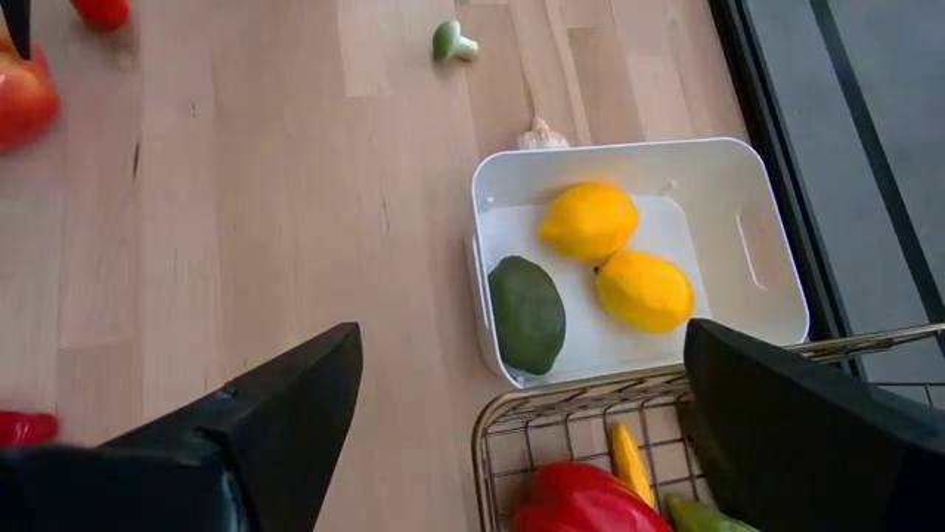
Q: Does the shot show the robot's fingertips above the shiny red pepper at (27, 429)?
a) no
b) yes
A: b
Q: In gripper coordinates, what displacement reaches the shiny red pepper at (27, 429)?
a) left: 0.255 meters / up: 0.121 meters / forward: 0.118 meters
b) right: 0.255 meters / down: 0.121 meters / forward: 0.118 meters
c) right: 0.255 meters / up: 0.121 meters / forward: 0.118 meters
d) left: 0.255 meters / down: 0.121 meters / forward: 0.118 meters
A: d
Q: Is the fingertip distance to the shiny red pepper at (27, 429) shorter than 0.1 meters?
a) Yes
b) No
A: b
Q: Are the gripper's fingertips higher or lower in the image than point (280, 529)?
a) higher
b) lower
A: a
